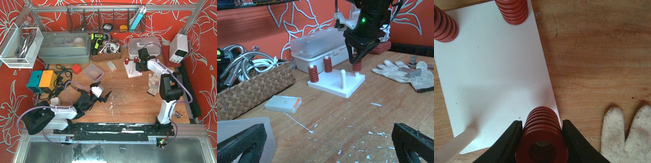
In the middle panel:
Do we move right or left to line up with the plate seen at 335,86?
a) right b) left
a) right
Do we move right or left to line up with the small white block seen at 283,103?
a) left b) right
a) left
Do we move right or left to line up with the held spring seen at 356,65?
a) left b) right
b) right
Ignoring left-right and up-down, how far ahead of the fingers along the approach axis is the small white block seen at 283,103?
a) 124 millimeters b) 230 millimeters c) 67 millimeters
b) 230 millimeters
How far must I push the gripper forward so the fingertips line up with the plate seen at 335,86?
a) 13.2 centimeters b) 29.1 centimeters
b) 29.1 centimeters
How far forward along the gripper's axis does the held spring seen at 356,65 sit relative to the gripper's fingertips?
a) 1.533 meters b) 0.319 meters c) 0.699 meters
b) 0.319 meters
